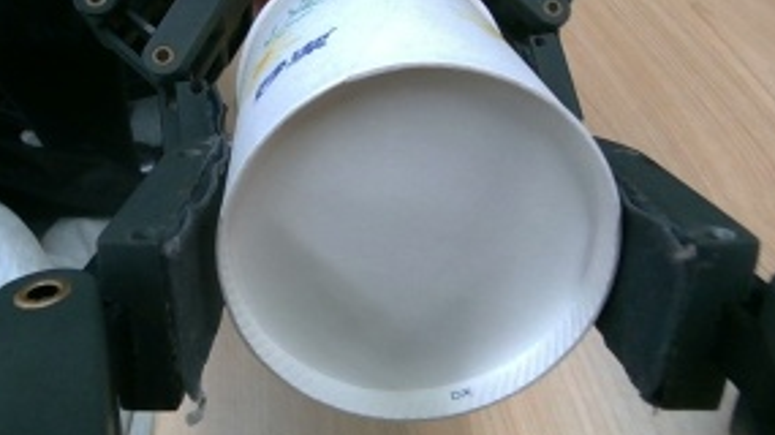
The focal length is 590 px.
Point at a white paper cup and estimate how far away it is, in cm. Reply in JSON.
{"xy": [420, 221], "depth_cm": 7.6}
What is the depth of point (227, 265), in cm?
7.5
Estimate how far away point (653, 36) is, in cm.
36.8
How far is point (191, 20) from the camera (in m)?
0.145
